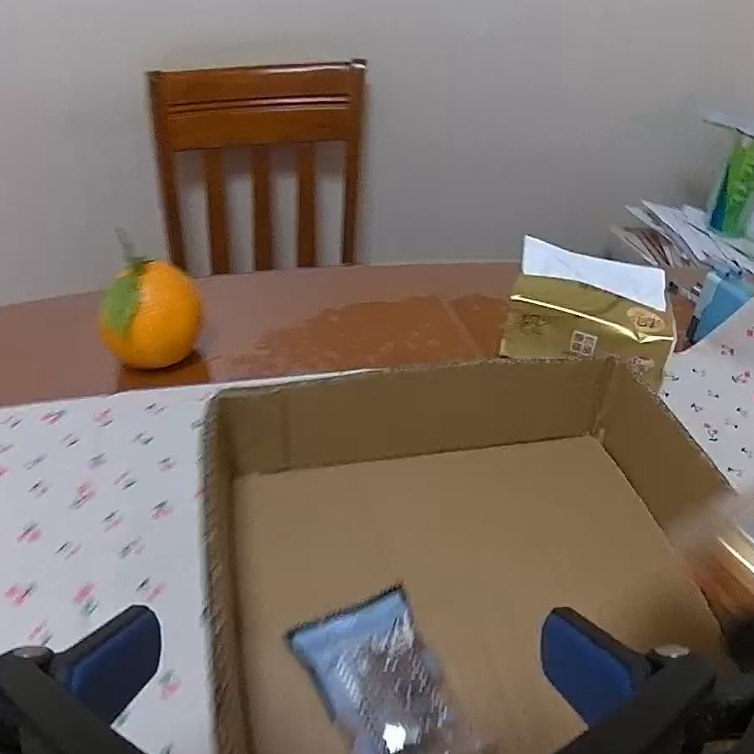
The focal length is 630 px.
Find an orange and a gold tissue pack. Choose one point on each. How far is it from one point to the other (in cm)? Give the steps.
Orange: pixel (149, 315), depth ≈ 42.2 cm
Gold tissue pack: pixel (588, 325), depth ≈ 43.7 cm
Difference in the image plane ≈ 31.7 cm
Depth difference = 43.7 − 42.2 = 1.5 cm
Total distance = √(difference in the image plane² + depth difference²) = √(31.7² + 1.5²) = 31.7 cm
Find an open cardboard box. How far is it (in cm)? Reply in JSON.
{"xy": [655, 411], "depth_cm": 33.5}
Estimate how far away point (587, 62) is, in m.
1.03
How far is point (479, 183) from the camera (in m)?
1.20
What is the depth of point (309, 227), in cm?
112.6
